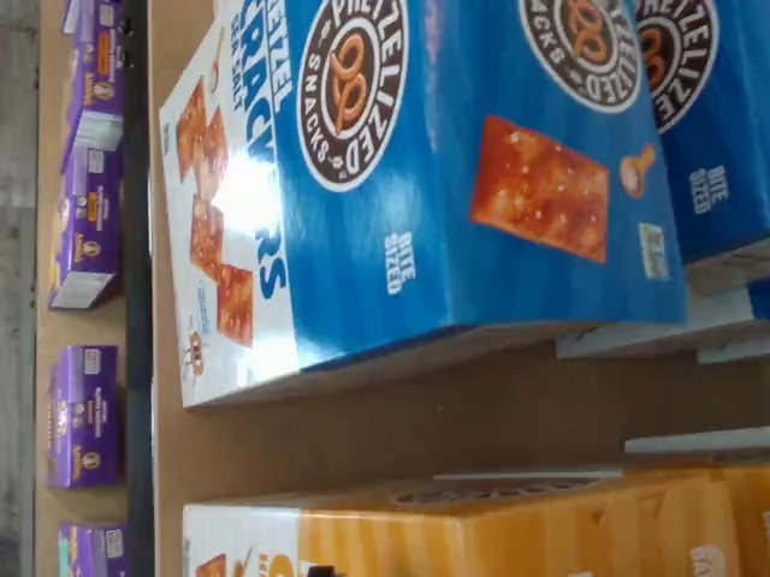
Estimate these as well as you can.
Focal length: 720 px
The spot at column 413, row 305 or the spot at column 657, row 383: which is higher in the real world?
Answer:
The spot at column 413, row 305.
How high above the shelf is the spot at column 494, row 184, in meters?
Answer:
0.217 m.
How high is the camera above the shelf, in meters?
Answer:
0.329 m.
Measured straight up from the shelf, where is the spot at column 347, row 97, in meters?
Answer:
0.177 m.
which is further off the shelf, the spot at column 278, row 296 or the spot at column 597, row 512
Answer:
The spot at column 597, row 512.
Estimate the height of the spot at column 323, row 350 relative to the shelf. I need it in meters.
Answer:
0.152 m.
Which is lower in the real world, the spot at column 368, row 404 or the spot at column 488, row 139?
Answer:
The spot at column 368, row 404.
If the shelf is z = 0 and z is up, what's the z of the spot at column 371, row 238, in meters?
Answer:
0.183 m.
